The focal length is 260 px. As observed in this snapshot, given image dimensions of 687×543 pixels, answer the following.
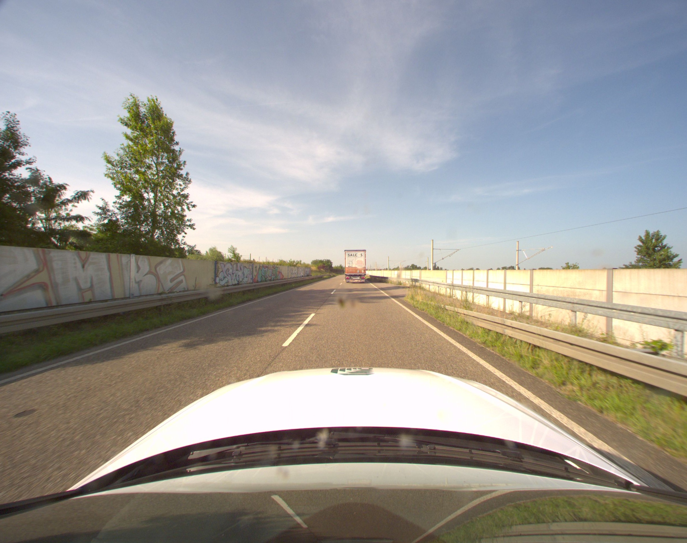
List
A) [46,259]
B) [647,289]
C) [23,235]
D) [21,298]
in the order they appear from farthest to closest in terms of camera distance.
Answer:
1. [23,235]
2. [647,289]
3. [46,259]
4. [21,298]

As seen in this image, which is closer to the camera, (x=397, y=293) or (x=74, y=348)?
(x=74, y=348)

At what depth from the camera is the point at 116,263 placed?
9.24 m

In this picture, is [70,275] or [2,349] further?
[70,275]

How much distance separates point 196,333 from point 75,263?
16.8 ft

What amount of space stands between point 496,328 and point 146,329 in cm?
845

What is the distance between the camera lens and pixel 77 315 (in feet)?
18.8

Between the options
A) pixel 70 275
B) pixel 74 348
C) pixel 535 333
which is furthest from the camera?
pixel 70 275

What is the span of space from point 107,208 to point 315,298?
13021 millimetres

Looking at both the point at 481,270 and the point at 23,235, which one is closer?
the point at 23,235

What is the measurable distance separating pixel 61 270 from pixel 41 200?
774 cm

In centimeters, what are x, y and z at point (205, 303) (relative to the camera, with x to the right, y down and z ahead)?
(-582, 136, 1051)

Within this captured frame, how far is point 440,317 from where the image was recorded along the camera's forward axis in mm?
7523

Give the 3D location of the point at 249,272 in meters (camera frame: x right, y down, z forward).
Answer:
(-8.13, 0.18, 21.16)

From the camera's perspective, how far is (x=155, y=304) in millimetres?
7927

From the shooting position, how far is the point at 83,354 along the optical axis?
4902 mm

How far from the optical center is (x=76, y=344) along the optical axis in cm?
509

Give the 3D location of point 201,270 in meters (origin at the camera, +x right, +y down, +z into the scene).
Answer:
(-8.24, 0.05, 14.45)

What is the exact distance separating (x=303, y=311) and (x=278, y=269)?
20949 mm

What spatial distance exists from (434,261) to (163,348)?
122ft

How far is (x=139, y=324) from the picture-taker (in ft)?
22.5

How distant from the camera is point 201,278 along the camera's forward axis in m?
14.5

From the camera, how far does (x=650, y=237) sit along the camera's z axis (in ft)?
149
